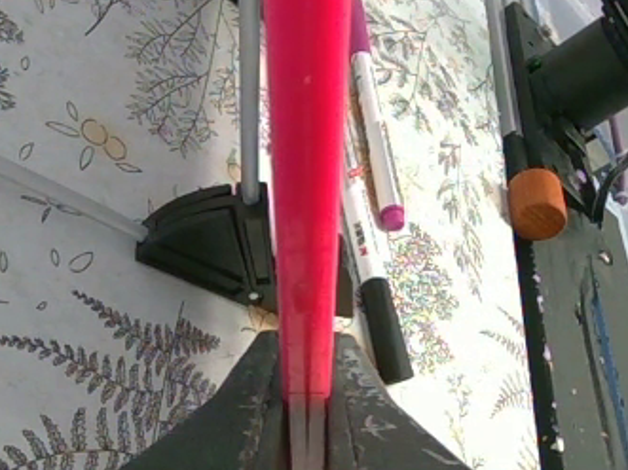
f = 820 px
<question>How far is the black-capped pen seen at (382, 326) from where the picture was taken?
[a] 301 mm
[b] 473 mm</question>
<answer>[a] 301 mm</answer>
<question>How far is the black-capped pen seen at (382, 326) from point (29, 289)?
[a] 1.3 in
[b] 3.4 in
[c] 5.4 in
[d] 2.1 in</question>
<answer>[c] 5.4 in</answer>
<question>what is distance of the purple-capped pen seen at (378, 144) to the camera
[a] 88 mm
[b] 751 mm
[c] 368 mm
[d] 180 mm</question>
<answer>[c] 368 mm</answer>
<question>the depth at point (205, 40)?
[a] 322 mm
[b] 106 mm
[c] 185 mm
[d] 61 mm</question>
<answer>[a] 322 mm</answer>
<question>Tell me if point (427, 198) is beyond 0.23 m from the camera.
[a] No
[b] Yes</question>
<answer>[b] Yes</answer>
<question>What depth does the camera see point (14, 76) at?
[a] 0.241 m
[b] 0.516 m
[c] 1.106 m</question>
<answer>[a] 0.241 m</answer>
